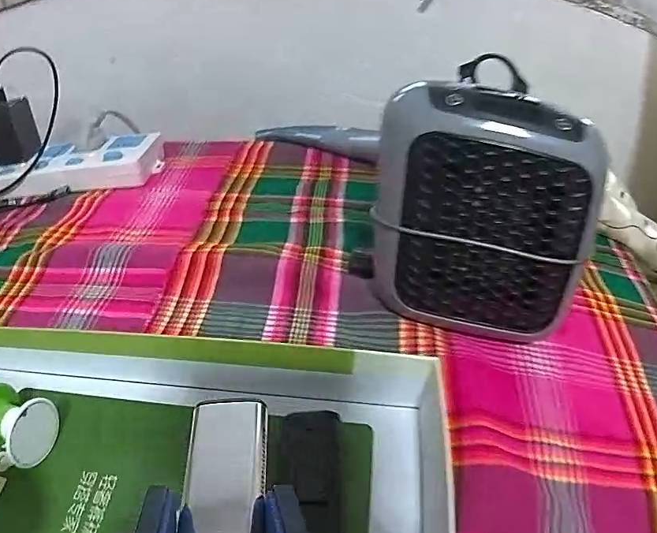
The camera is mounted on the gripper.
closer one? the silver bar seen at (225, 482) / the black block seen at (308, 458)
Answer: silver bar
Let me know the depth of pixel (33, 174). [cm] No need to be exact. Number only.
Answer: 40
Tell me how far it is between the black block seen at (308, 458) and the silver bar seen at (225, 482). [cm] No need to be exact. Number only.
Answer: 7
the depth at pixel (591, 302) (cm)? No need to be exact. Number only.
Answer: 31
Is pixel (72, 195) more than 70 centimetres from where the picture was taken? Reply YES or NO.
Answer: NO
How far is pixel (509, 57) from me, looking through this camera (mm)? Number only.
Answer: 541
